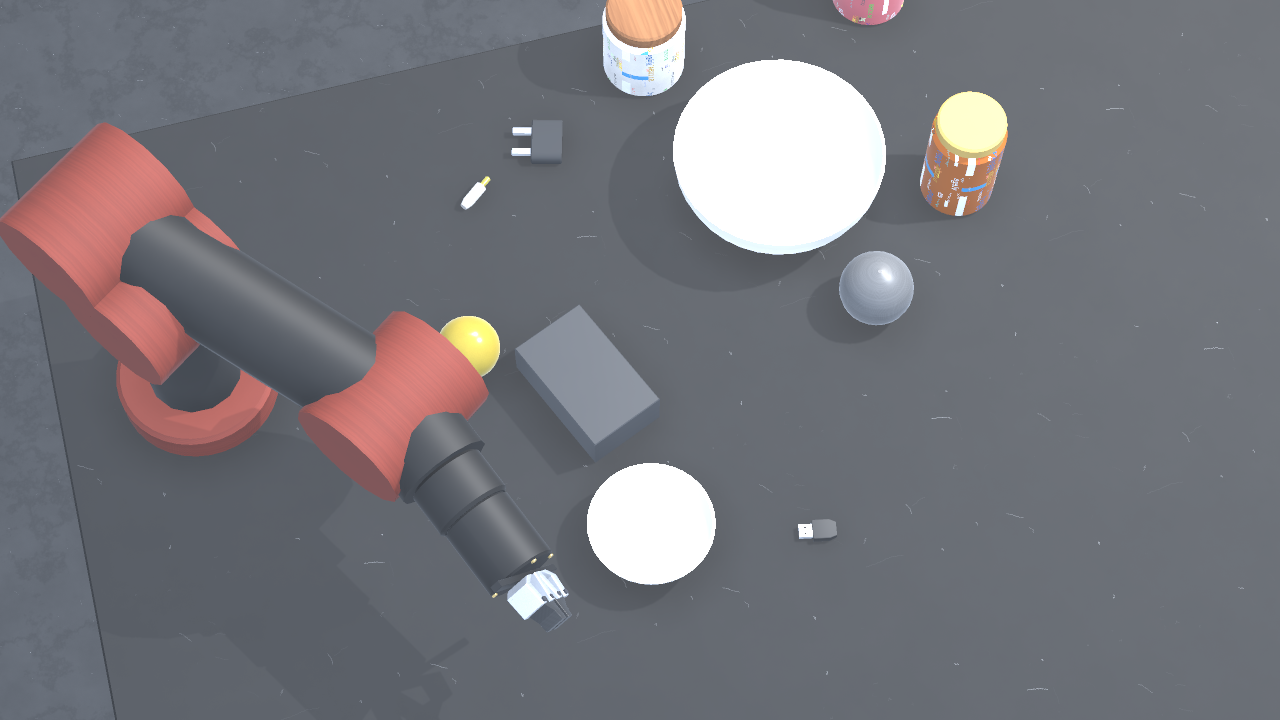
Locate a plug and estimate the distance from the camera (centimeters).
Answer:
(474,193), 217.1 centimeters

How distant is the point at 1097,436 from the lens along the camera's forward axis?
208.3 centimetres

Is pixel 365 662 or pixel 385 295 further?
pixel 385 295

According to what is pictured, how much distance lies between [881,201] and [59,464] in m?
1.177

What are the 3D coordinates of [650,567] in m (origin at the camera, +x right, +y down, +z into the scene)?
(0.009, 0.179, 2.027)

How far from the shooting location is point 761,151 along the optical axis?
219.7 cm

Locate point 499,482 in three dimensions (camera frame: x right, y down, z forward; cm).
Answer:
(-11.3, 9.9, 189.6)

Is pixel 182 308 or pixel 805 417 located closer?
pixel 182 308

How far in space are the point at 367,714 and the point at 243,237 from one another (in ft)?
1.547

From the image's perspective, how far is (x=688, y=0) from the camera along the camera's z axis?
3.126 meters

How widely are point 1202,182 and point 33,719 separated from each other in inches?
57.37

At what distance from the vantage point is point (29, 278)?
2.954 metres

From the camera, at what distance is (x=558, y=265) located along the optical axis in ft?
7.062

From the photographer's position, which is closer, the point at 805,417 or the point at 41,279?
the point at 41,279

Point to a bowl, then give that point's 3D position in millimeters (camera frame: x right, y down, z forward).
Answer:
(779, 156), at (130, -190, 2195)

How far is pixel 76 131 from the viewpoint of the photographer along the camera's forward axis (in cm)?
304.2

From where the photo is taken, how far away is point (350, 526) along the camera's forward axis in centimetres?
204.7

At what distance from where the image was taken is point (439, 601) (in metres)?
2.019

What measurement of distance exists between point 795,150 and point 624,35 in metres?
0.197
